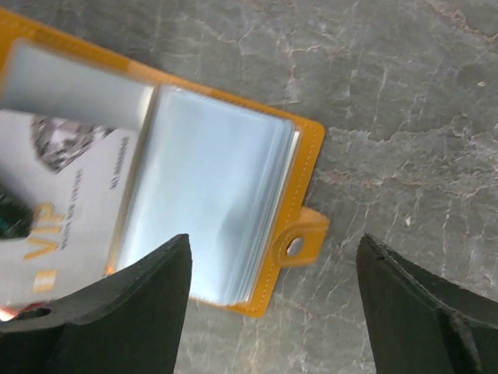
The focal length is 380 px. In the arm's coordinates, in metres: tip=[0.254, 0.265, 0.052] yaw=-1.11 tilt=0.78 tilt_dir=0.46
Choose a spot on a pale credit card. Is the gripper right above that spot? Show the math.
Pale credit card: pixel (59, 159)
Going straight down, the gripper lands at: (274, 224)
Offset right in the image ≈ -0.086 m
Offset up in the image ≈ 0.032 m
Image right, in the arm's axes = (cos(yaw), sin(yaw)) = (cos(-1.11), sin(-1.11)) = (0.445, -0.896)
Image up, in the arm's axes = (-sin(yaw), cos(yaw)) = (0.896, 0.445)
Move = offset right * image right + offset up * image up = -0.086 * (0.445, -0.896) + 0.032 * (0.896, 0.445) = (-0.010, 0.091) m
Goal = tip + move = (0.254, 0.265) + (-0.010, 0.091) = (0.244, 0.356) m
Length of the move = sqrt((-0.010)^2 + 0.091^2) = 0.092 m
Lined up (within 0.02 m)? 0.092 >= 0.02, so no
